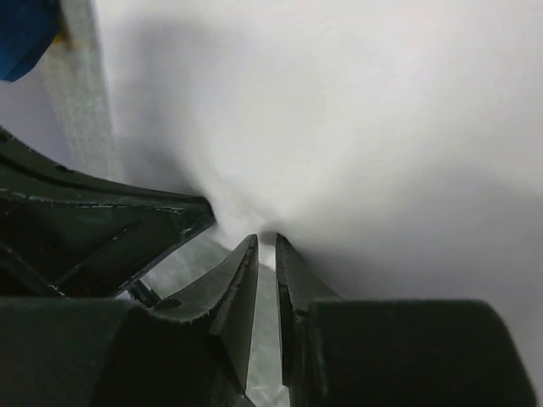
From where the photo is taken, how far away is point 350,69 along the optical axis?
10.0cm

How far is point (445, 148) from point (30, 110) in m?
0.655

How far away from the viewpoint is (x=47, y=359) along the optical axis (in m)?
0.030

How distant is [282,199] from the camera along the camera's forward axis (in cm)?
14.2

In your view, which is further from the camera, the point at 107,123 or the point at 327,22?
the point at 107,123

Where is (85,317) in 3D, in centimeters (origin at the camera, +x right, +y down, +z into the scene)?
(-1.9, 1.2, 3.3)

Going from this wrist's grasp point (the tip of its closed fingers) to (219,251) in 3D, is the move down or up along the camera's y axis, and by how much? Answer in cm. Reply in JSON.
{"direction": "down", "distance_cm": 2.2}

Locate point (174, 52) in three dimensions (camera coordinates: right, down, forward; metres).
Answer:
(-0.050, -0.072, 0.160)

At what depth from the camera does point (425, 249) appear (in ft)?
0.323

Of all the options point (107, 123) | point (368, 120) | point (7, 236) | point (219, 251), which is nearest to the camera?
point (368, 120)

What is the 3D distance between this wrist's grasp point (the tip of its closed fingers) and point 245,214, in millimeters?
25

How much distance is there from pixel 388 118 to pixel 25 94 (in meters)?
0.632

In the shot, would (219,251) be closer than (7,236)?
No

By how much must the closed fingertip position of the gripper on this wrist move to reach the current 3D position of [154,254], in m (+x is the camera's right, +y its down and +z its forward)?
(-0.060, 0.009, 0.026)

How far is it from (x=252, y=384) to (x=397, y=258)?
30.3 centimetres

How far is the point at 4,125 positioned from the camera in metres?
0.528

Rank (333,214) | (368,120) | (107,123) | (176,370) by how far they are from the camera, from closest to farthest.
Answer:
1. (176,370)
2. (368,120)
3. (333,214)
4. (107,123)

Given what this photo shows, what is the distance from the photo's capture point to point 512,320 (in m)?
0.090

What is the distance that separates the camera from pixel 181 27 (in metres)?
0.150

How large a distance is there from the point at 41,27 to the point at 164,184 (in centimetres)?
24.1

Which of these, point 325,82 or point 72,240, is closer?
point 325,82

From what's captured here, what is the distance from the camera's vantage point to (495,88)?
0.244 ft

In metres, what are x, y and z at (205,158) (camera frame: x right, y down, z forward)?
(-0.038, -0.023, 0.174)

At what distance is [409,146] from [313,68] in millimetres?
41

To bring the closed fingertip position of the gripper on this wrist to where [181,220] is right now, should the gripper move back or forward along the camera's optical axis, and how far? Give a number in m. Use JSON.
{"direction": "forward", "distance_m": 0.024}

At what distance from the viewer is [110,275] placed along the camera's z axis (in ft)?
0.557

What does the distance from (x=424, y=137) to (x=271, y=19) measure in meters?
0.067
